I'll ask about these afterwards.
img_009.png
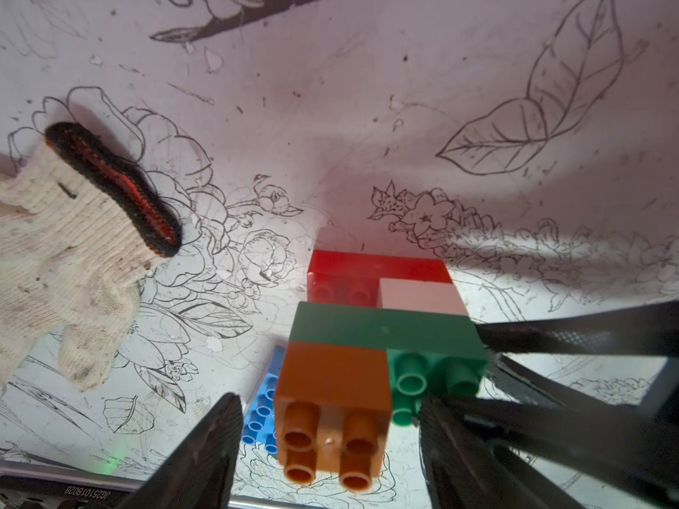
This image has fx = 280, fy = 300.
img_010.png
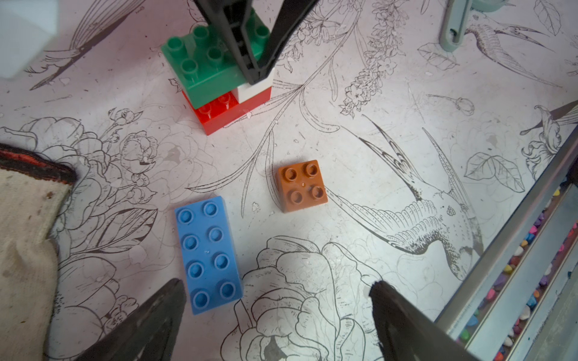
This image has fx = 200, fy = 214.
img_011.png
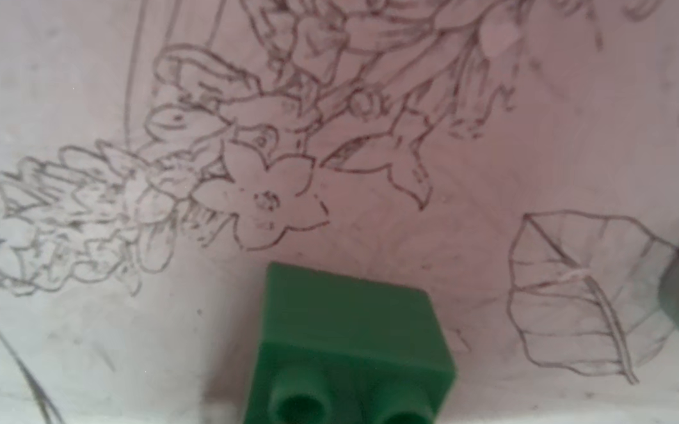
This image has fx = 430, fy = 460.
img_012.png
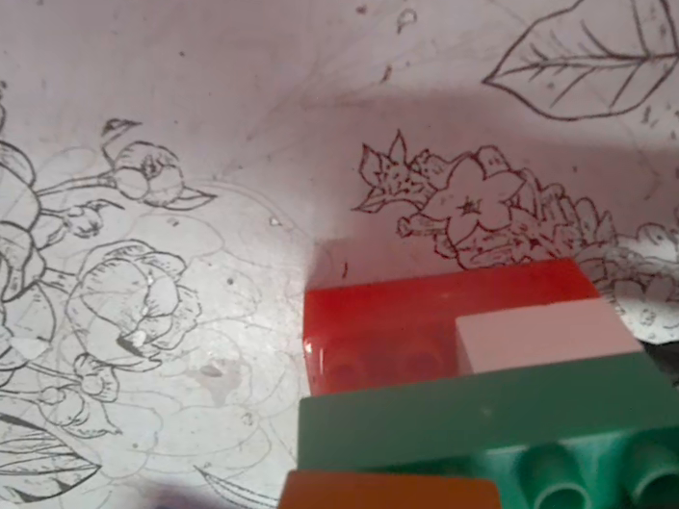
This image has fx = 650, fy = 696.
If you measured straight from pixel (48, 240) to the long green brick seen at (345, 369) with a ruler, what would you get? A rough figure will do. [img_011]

Somewhere around 6 cm.

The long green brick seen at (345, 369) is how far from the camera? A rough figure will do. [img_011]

7 cm.

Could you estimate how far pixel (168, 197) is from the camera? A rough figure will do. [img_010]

Looks like 16 cm.

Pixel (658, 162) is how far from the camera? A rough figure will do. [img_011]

The camera is 8 cm from pixel (658, 162).

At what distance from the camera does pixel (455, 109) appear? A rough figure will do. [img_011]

7 cm, roughly.

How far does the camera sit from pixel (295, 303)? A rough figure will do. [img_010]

The camera is 15 cm from pixel (295, 303).

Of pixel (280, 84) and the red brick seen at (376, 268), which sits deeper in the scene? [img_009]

Probably the red brick seen at (376, 268).

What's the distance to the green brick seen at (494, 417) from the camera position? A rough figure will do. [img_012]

10 cm.

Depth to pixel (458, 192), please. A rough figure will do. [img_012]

The camera is 14 cm from pixel (458, 192).

